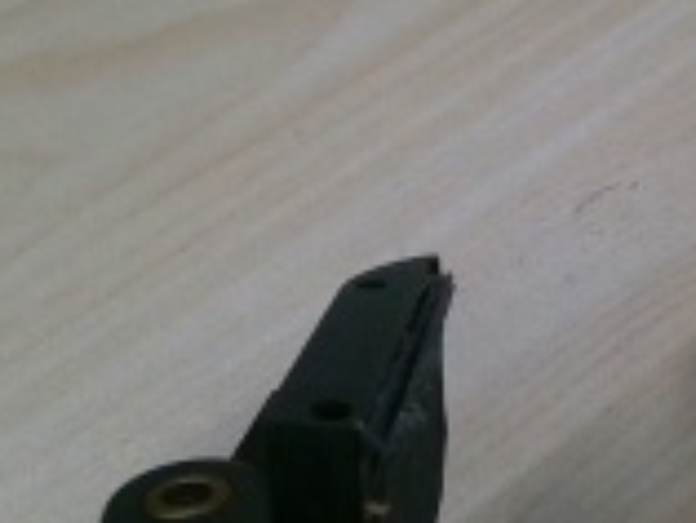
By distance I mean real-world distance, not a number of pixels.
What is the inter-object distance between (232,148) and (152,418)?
0.151 ft

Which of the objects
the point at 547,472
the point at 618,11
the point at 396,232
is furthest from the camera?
the point at 618,11

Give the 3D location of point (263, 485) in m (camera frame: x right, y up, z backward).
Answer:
(-0.006, -0.016, -0.072)

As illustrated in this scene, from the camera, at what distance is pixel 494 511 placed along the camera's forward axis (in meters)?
0.123

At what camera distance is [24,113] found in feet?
0.542

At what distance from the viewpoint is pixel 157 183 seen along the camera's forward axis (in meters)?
0.156

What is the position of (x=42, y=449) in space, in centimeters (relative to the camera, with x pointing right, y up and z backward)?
(-3.8, -2.4, -13.4)

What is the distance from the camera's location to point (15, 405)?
0.137 m

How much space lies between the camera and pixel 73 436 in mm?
134

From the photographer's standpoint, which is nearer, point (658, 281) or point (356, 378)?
point (356, 378)

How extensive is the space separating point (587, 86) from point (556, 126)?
0.011 metres

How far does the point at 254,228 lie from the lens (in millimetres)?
150

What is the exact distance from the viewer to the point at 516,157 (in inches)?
6.03

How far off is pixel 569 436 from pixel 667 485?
0.58 inches

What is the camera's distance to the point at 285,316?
141 mm

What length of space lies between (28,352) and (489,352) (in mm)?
63

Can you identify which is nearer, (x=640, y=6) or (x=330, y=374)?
(x=330, y=374)

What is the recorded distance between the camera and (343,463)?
0.072 m

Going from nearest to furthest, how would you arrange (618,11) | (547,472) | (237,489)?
(237,489) < (547,472) < (618,11)

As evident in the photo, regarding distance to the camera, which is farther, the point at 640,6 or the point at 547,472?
the point at 640,6

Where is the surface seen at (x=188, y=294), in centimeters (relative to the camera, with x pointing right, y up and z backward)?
(-2.2, -0.5, -14.4)

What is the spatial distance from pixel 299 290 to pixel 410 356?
6.0 centimetres
